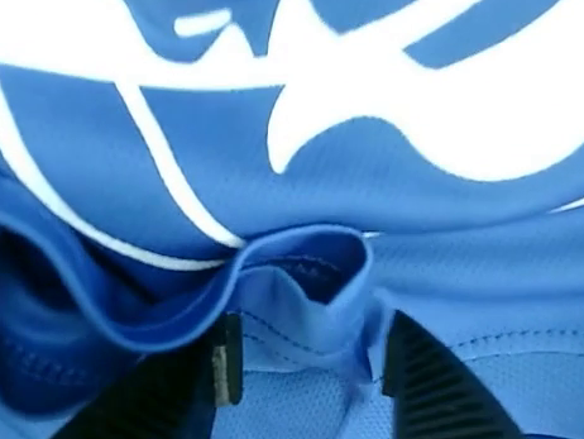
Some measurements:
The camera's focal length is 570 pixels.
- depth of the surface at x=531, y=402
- ~0.140 m
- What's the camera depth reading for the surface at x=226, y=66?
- ~0.104 m
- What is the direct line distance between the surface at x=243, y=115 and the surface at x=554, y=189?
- ~0.062 m
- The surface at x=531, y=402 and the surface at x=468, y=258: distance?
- ~0.043 m
